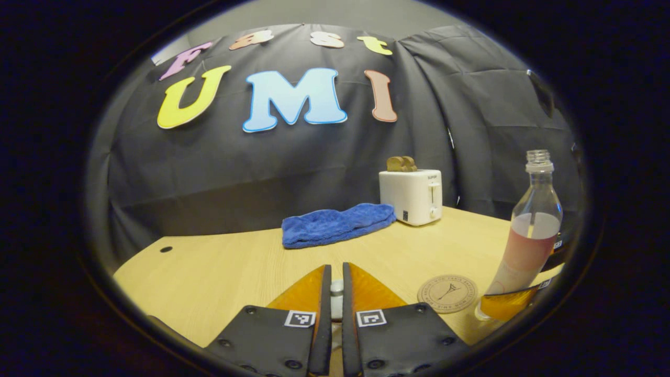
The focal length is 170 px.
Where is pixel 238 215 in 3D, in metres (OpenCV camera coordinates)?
(-0.354, 0.083, 0.548)

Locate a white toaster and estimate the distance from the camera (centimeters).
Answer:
[412,196], 47.0 centimeters

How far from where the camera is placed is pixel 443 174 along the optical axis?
759mm

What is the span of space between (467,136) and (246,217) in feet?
3.693

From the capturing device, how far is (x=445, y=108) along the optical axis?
0.677 m

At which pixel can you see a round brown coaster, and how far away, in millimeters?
[447, 294], 171 millimeters

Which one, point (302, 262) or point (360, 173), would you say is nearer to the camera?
point (302, 262)

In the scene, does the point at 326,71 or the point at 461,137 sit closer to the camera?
the point at 326,71

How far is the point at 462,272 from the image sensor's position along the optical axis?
0.210 metres

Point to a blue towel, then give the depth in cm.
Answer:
[337, 224], 51.5 cm

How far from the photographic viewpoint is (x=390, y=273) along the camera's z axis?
27.4 centimetres

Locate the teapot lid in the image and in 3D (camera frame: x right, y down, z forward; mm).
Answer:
(336, 287), at (2, 70, 98)

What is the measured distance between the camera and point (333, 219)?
0.568 metres

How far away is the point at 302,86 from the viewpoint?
1.779ft

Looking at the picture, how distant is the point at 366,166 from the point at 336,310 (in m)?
0.652

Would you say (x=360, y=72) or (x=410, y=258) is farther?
(x=360, y=72)

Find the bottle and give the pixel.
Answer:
(528, 235)

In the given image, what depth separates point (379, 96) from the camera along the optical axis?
67.4 cm

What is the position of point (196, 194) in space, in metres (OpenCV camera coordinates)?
(-0.524, -0.005, 0.477)

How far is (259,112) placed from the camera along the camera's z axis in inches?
20.22

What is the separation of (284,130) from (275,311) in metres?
0.617

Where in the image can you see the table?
(209,272)

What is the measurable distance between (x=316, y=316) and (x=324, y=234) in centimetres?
39.1
